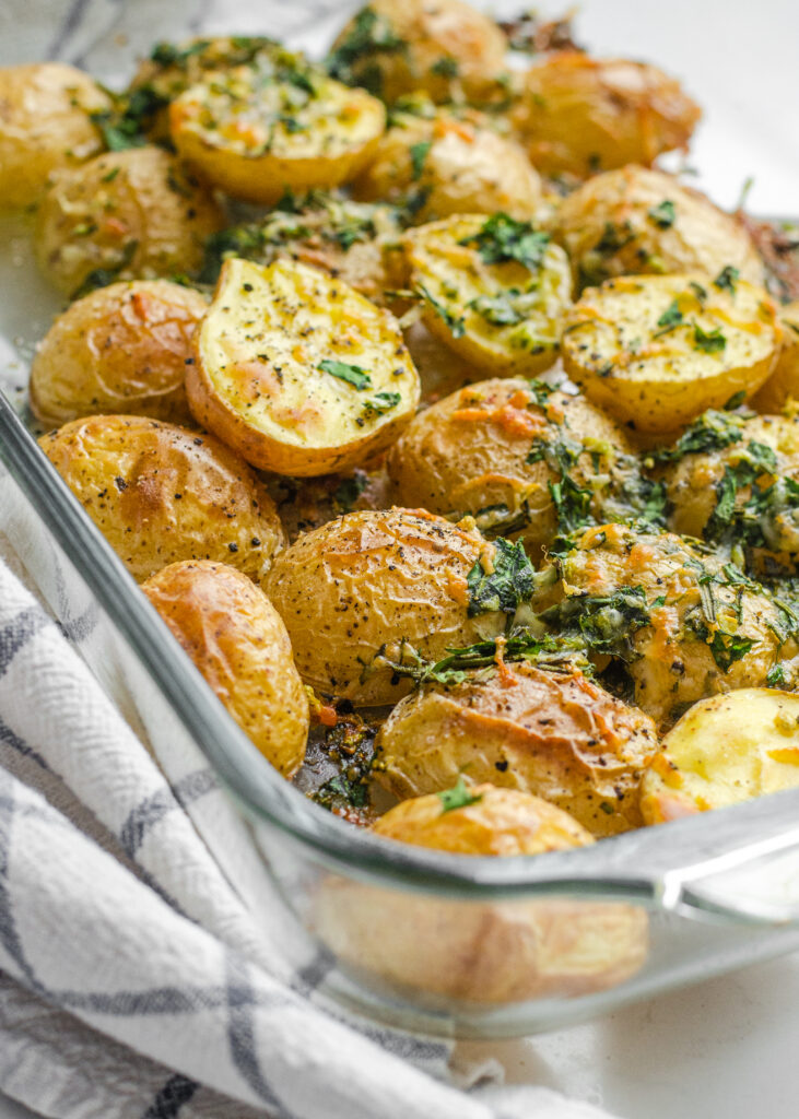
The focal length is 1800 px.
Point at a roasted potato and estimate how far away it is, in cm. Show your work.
Location: (481, 928)
Endpoints: (322, 890), (645, 932)
Size in the image = sqrt((645 - 322)^2 + (932 - 890)^2) = 326 px
Physical size ≈ 5.0 cm
Distance = focal length * physical size / size in the image = 1800 * 5.0 / 326 = 27.6 cm
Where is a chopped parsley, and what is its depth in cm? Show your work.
Location: (509, 242)
Endpoints: (463, 237), (547, 247)
Size in the image = sqrt((547 - 463)^2 + (247 - 237)^2) = 85 px
Physical size ≈ 1.9 cm
Distance = focal length * physical size / size in the image = 1800 * 1.9 / 85 = 40.2 cm
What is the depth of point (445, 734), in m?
0.308
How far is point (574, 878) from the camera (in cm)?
26.0
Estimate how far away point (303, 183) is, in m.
0.415
